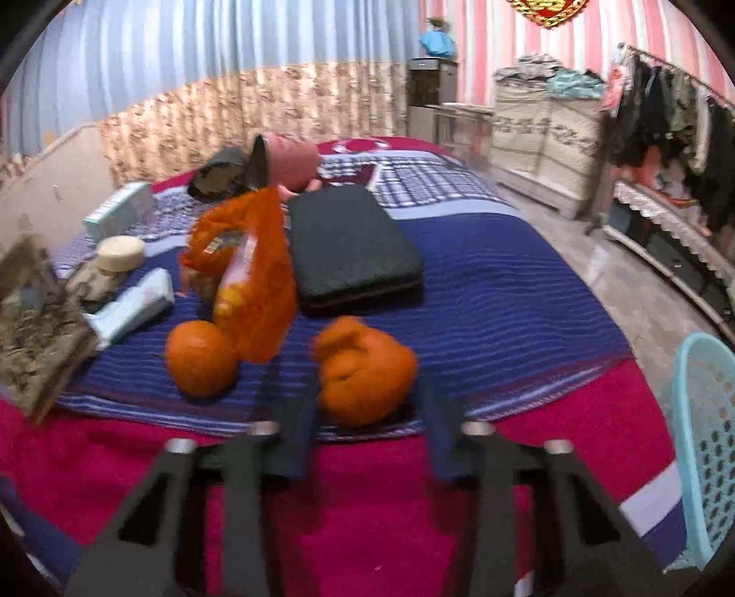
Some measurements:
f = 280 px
Estimate the true distance between the point at 322,276 and the loose orange peel near 365,372. Give it in millimetres. 80 mm
How far is the black pouch near 354,252 away from the point at 401,85, in millimetres? 2929 mm
What's the depth to the orange snack bag near 257,280, in millimetres? 105 mm
In this photo, does the point at 431,112 lie less than 3000 mm from the point the shot was taken from? (Y/N) Y
Checking: how far is the point at 468,474 from my camera right now, in millimetres? 60 mm
